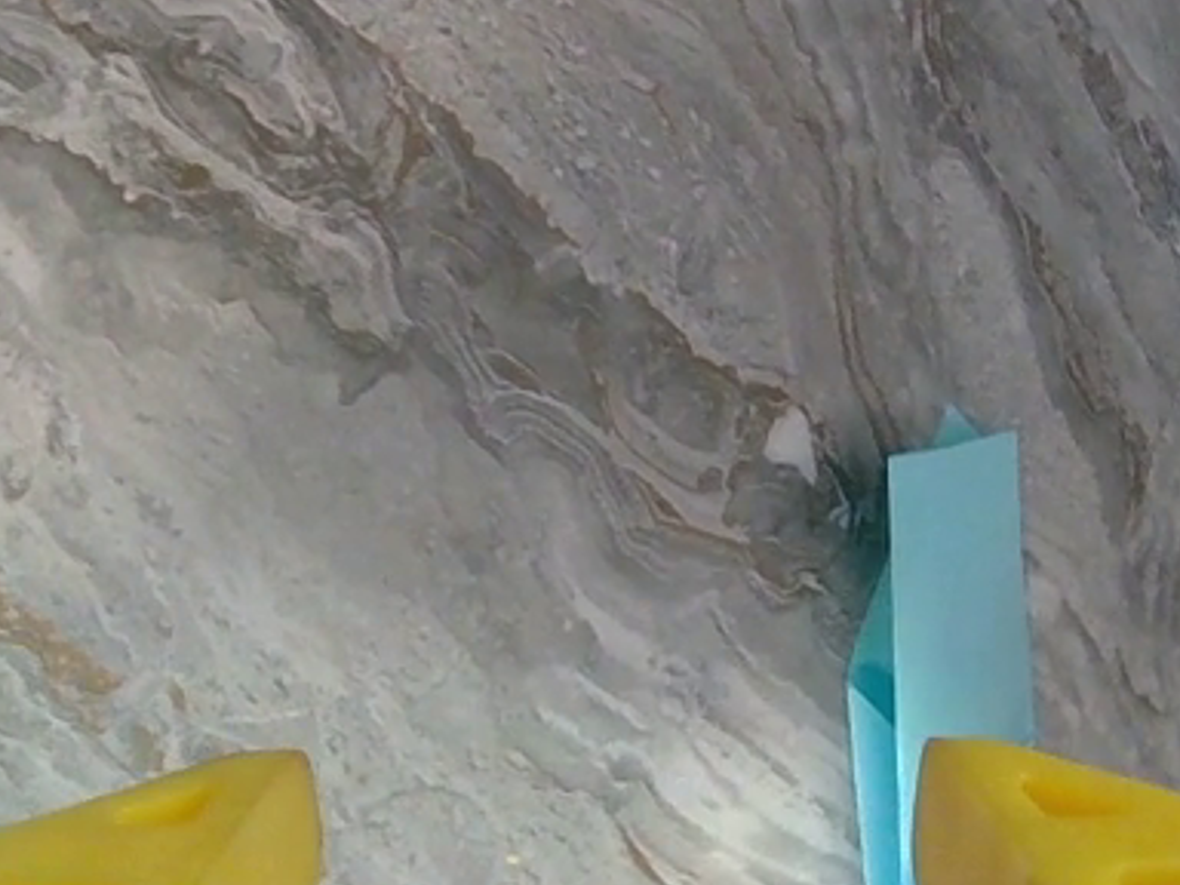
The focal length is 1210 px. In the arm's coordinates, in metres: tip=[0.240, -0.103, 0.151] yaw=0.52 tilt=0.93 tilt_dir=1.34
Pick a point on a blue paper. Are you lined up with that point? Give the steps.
Blue paper: pixel (941, 643)
Going straight down, the gripper lands at: (34, 683)
Error right in the image ≈ 0.223 m
Error up in the image ≈ -0.001 m
Image right, in the arm's axes = (cos(yaw), sin(yaw)) = (cos(0.52), sin(0.52)) = (0.868, 0.497)
Image up, in the arm's axes = (-sin(yaw), cos(yaw)) = (-0.497, 0.868)
Move = error right · image right + error up · image up = 0.223 · (0.868, 0.497) + (-0.001) · (-0.497, 0.868) = (0.194, 0.110) m
Target = tip + move = (0.240, -0.103) + (0.194, 0.110) = (0.434, 0.007) m
Distance to move = √(0.194² + 0.110²) = 0.223 m
Lined up (within 0.02 m)? 0.223 ≥ 0.02, so no
